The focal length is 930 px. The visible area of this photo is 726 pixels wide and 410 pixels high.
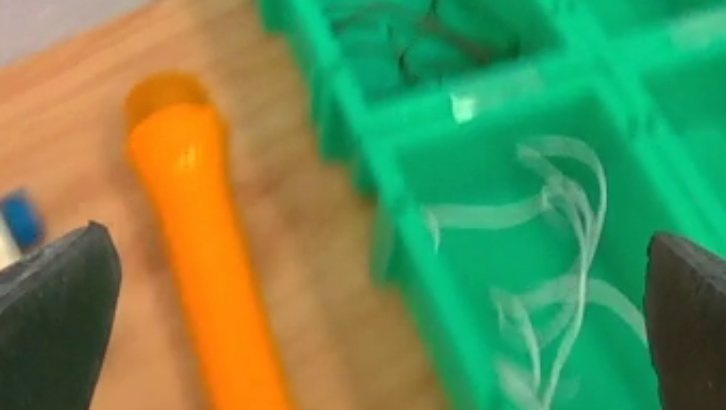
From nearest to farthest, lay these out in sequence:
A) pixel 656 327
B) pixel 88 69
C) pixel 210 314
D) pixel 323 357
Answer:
pixel 656 327 → pixel 210 314 → pixel 323 357 → pixel 88 69

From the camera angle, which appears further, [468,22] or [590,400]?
[468,22]

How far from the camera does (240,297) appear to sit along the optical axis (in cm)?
39.9

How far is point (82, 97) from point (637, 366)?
306 mm

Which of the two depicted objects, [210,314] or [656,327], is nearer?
[656,327]

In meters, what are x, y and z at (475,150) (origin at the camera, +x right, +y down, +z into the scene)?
(0.050, -0.025, 0.412)

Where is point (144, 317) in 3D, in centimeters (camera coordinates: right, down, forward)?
(-9.9, 5.0, 42.6)

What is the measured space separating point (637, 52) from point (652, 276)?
0.975 feet

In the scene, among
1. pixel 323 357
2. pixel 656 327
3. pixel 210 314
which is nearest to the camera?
pixel 656 327

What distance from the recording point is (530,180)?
458 mm

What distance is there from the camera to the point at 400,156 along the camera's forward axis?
15.40 inches

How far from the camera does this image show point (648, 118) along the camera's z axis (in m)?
0.403

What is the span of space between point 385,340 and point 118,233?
13.7cm

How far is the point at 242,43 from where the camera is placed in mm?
504

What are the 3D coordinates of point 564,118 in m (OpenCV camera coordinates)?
(0.092, -0.040, 0.417)

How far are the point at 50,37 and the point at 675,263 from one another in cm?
42.6

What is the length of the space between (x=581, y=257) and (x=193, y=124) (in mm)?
195

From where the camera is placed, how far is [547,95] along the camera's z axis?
403mm

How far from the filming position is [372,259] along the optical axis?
0.442 metres

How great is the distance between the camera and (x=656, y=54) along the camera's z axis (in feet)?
1.374

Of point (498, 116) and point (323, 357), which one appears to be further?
point (323, 357)

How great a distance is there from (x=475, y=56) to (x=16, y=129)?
0.241 meters

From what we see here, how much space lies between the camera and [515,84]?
403 mm
